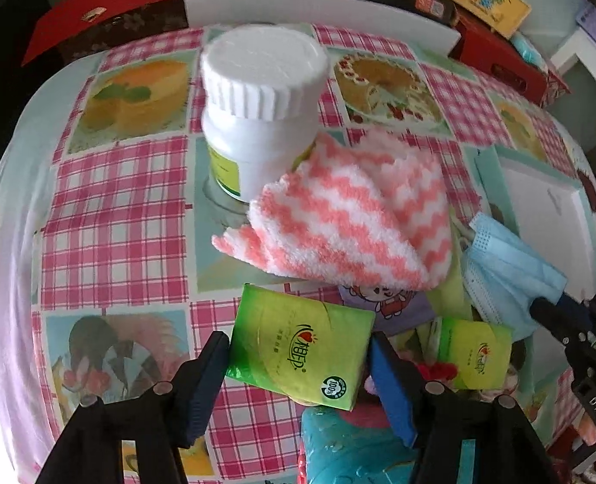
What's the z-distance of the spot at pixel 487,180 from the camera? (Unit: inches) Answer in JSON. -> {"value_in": 8.0}
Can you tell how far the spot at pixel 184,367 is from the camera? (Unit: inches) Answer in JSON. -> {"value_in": 3.2}
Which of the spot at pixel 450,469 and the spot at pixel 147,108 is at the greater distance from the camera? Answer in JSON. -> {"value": "spot at pixel 147,108"}
